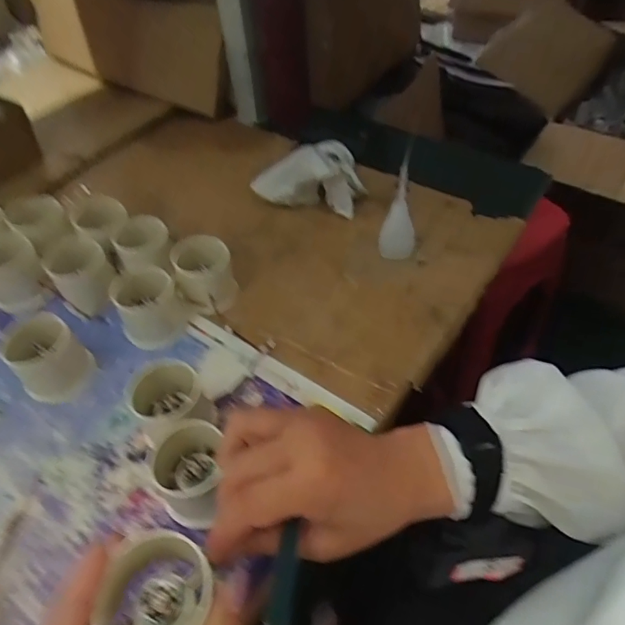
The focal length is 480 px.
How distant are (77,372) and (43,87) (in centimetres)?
62.3

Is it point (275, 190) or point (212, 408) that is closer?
point (212, 408)

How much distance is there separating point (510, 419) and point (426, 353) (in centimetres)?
12.1

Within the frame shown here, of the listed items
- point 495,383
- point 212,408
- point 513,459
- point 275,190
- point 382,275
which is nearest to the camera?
point 513,459

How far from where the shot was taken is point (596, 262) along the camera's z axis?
124.8 centimetres

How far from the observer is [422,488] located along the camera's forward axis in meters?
0.273

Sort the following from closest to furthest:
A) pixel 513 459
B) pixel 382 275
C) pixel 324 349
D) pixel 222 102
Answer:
pixel 513 459 → pixel 324 349 → pixel 382 275 → pixel 222 102

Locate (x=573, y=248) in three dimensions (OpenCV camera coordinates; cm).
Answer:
(65.5, -16.0, 119.6)

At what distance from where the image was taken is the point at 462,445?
0.955ft

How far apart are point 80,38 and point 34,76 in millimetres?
115

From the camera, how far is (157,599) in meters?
0.227

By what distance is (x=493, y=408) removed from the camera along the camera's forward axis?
1.059 ft

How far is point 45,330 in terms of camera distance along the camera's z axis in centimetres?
38.8

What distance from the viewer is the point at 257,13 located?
0.608 m

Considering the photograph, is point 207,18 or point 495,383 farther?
point 207,18

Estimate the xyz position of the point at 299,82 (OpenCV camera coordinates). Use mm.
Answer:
(-19, -334, 693)

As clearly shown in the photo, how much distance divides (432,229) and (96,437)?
1.261 feet

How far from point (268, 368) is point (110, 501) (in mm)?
154

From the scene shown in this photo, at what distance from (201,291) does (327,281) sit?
124 millimetres

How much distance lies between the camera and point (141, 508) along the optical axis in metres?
0.336

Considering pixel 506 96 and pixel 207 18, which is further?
pixel 506 96

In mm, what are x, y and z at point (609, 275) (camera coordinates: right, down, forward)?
(799, -100, 1283)

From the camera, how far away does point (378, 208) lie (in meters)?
0.551
